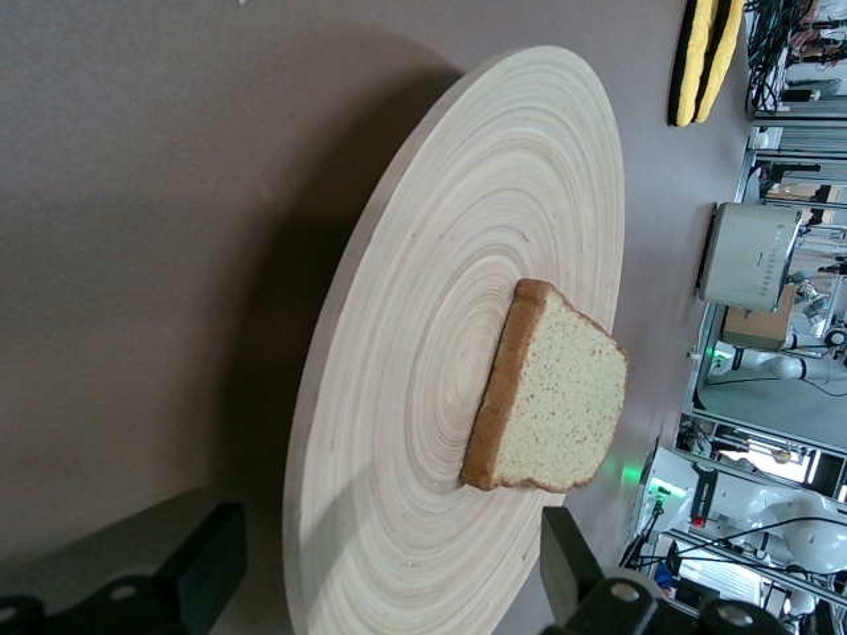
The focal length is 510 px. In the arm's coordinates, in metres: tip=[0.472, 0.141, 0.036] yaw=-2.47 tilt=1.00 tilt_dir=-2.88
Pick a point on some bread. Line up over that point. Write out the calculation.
Bread: at (556, 397)
Going straight down, the gripper lands at: (350, 493)
Gap right in the image ≈ 0.159 m
Gap up in the image ≈ -0.043 m, ignoring height (the point only appears above the landing spot because of the viewpoint)
Image right, in the arm's axes = (cos(yaw), sin(yaw)) = (cos(-2.47), sin(-2.47)) = (-0.783, -0.622)
Image up, in the arm's axes = (-sin(yaw), cos(yaw)) = (0.622, -0.783)
Move = gap right × image right + gap up × image up = 0.159 × (-0.783, -0.622) + (-0.043) × (0.622, -0.783) = (-0.151, -0.065) m
Target = tip + move = (0.472, 0.141) + (-0.151, -0.065) = (0.321, 0.076) m
Length of the move = √((-0.151)² + (-0.065)²) = 0.164 m
Lined up to begin with (within 0.02 m)? 0.164 ≥ 0.02, so no
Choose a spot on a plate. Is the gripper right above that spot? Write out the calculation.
Plate: at (425, 263)
Going straight down, the gripper lands at: (350, 493)
Gap right in the image ≈ 0.056 m
Gap up in the image ≈ 0.065 m
Image right, in the arm's axes = (cos(yaw), sin(yaw)) = (cos(-2.47), sin(-2.47)) = (-0.783, -0.622)
Image up, in the arm's axes = (-sin(yaw), cos(yaw)) = (0.622, -0.783)
Move = gap right × image right + gap up × image up = 0.056 × (-0.783, -0.622) + 0.065 × (0.622, -0.783) = (-0.003, -0.086) m
Target = tip + move = (0.472, 0.141) + (-0.003, -0.086) = (0.469, 0.055) m
Length of the move = √((-0.003)² + (-0.086)²) = 0.086 m
Lined up (within 0.02 m)? 0.086 ≥ 0.02, so no
